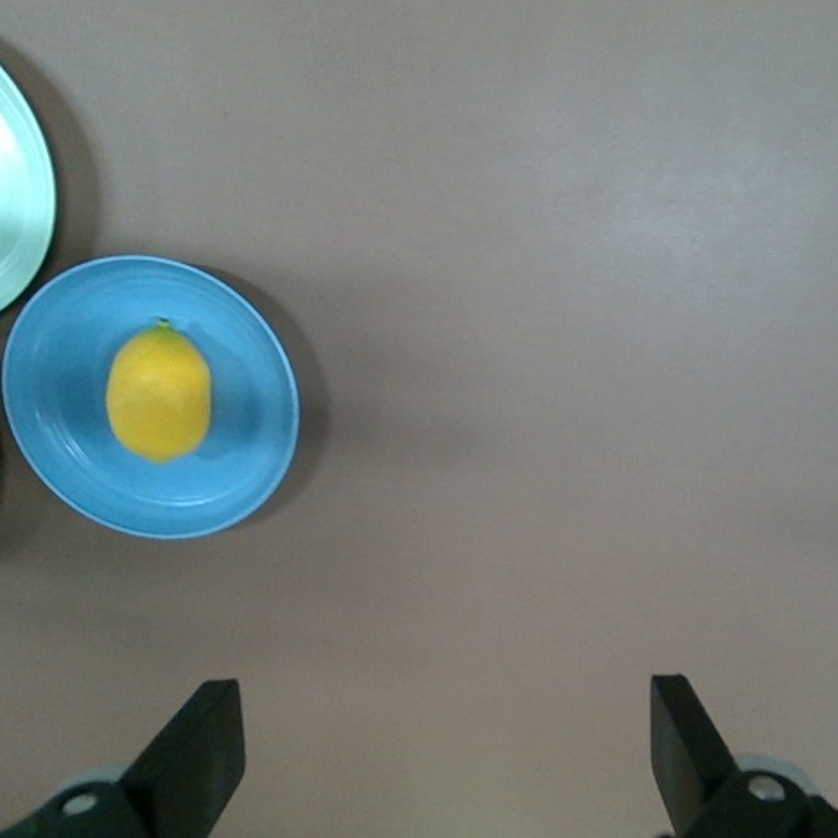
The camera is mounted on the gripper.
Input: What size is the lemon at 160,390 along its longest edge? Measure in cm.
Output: Probably 9.1 centimeters.
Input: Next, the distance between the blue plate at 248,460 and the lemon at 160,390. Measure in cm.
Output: roughly 8.5 centimeters
